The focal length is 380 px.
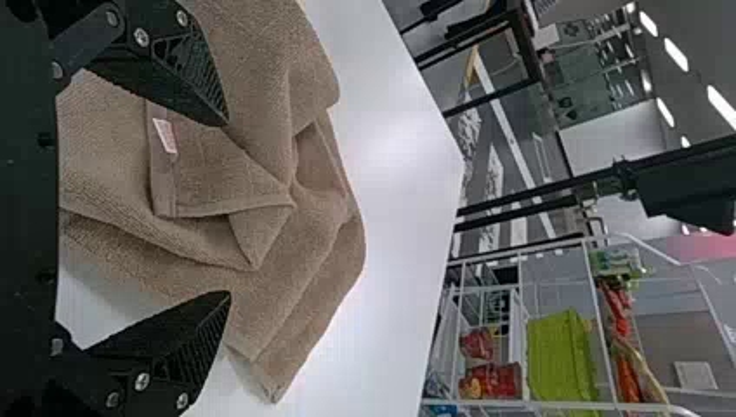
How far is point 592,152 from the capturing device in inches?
344.08

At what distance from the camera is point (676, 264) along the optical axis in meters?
1.579

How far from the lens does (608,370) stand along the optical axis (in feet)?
4.080

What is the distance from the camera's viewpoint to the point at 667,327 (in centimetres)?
188.1

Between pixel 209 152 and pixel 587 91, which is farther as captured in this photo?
pixel 587 91

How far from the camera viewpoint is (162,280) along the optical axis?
0.254 meters

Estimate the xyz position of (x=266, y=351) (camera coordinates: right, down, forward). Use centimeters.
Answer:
(-8.9, 12.0, 31.1)

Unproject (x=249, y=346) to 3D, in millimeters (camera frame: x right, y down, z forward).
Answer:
(-92, 103, 276)

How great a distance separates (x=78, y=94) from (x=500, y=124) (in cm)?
558.8

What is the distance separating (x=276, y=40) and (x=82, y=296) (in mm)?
217

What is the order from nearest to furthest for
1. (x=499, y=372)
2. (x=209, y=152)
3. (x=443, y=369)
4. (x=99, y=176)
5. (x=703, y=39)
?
(x=99, y=176), (x=209, y=152), (x=499, y=372), (x=443, y=369), (x=703, y=39)

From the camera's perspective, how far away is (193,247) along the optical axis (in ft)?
0.862

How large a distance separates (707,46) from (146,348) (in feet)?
25.143

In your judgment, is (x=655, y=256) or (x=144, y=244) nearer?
(x=144, y=244)

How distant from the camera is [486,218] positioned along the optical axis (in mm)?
2467

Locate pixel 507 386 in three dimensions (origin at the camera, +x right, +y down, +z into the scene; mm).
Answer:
(517, 693, 1445)

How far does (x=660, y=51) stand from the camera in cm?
767.2

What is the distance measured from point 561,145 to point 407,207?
10285 mm

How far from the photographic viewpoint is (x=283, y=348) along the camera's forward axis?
326 mm

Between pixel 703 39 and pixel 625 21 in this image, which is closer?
pixel 703 39

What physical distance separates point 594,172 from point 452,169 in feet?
4.673

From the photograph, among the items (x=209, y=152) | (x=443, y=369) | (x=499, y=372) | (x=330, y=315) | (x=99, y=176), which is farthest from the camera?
(x=443, y=369)

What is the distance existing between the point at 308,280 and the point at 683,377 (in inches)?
82.84
